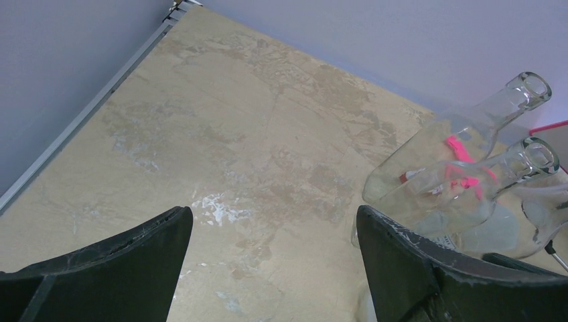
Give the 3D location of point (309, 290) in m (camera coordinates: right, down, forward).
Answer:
(0.028, 0.164, 0.371)

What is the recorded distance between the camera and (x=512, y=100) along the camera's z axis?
0.774ft

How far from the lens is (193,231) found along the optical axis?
0.371 m

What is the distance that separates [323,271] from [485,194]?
0.224 m

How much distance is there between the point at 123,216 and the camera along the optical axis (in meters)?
0.360

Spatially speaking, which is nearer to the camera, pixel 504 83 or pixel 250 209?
pixel 250 209

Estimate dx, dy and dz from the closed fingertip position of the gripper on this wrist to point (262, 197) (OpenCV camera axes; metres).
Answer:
(-0.028, 0.023, 0.262)

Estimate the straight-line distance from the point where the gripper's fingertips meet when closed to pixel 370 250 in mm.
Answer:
51

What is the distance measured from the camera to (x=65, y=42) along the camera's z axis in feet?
1.236

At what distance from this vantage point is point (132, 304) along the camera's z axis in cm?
9.1

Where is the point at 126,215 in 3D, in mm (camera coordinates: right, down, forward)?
(-205, 64, 361)

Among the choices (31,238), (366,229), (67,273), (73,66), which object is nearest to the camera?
(67,273)

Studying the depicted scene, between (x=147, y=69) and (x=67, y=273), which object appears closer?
(x=67, y=273)

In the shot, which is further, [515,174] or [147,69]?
[147,69]

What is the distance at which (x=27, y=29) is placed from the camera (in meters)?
0.325

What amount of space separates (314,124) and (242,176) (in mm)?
154

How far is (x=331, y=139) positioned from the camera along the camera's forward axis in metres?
0.479

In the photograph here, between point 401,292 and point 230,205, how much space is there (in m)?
0.325

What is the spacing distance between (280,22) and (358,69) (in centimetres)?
16.9

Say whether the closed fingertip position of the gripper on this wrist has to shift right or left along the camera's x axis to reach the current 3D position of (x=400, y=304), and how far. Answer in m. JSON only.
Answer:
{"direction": "right", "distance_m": 0.044}

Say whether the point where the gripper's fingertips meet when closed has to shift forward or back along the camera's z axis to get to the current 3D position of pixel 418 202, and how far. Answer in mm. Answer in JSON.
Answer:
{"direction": "forward", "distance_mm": 170}

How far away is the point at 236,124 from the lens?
451 mm

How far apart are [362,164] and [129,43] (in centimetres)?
44.5

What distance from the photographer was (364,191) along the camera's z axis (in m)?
0.449

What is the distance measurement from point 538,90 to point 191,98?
42.2cm

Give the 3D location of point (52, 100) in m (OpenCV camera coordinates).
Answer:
(-0.328, -0.088, 0.395)

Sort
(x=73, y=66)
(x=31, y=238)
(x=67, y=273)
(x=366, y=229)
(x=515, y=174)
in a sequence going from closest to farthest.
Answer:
(x=67, y=273), (x=366, y=229), (x=515, y=174), (x=31, y=238), (x=73, y=66)
